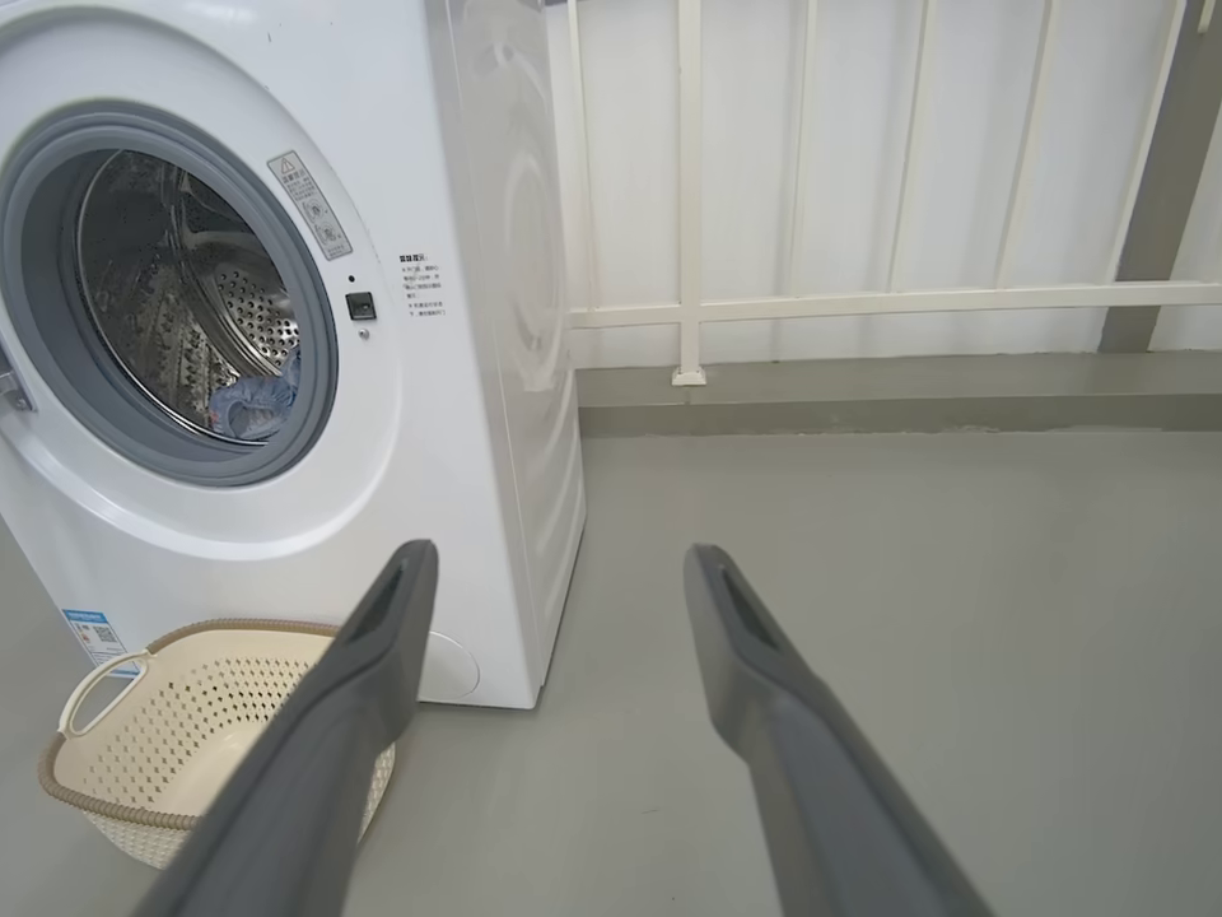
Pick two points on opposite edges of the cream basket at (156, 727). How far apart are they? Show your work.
True size ≈ 22.9 cm
Endpoints: (89, 819), (237, 619)
Size in pixels = √((237 - 89)² + (819 - 619)²) = 249 px
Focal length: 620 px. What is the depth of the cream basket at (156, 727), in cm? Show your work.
Distance from the camera = focal length · true size / size in pixels = 620 · 22.9 / 249 = 57.0 cm
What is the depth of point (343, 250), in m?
0.472
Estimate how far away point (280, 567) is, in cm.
61.8
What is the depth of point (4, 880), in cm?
55.6
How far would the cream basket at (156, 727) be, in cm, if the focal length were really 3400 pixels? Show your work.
Distance from the camera = focal length · true size / size in pixels = 3400 · 22.9 / 249 = 312.7 cm
